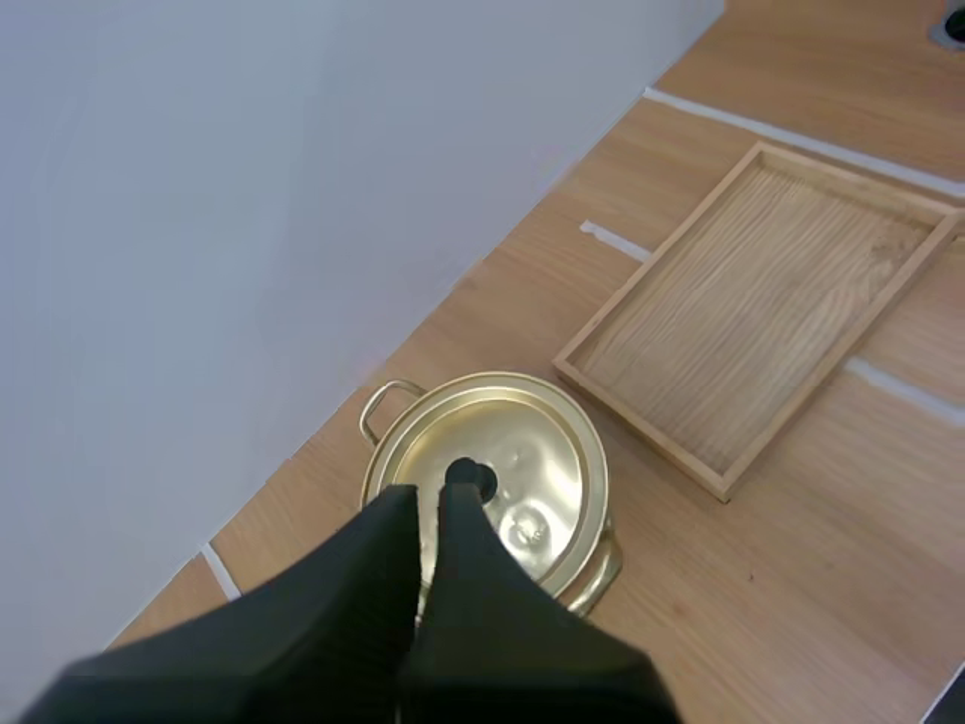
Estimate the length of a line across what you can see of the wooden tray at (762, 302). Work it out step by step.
Physical size: about 16.1 cm
Edge pixels: (683, 222), (841, 358)
Size in the image = sqrt((841 - 683)^2 + (358 - 222)^2) = 208 px
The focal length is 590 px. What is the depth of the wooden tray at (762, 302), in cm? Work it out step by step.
Distance = focal length * physical size / size in the image = 590 * 16.1 / 208 = 45.7 cm
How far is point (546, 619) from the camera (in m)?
0.064
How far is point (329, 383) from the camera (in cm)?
51.9
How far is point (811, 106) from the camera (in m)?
0.511
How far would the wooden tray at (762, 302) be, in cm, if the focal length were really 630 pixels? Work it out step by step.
Distance = focal length * physical size / size in the image = 630 * 16.1 / 208 = 48.8 cm
